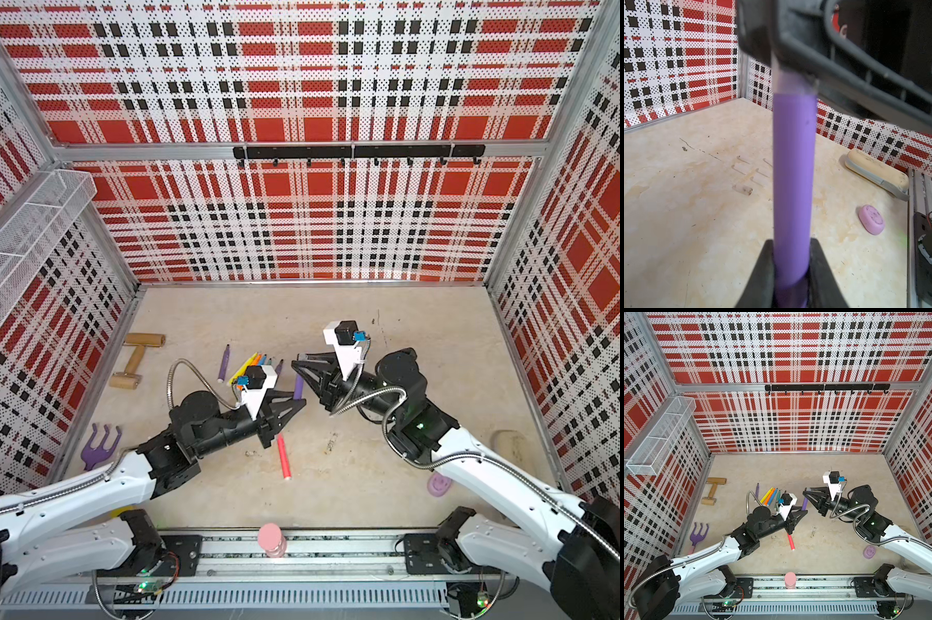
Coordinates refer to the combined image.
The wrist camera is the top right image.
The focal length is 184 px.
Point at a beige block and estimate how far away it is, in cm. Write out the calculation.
Pixel: (877, 171)
Edges: (873, 183), (885, 163)
Size in pixels = √((885 - 873)² + (183 - 163)²) = 23 px
Real size ≈ 6.4 cm
Depth = focal length · real size / size in pixels = 184 · 6.4 / 23 = 51.2 cm
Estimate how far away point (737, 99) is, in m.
0.790
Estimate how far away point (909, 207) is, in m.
0.480
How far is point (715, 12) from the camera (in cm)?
60.8
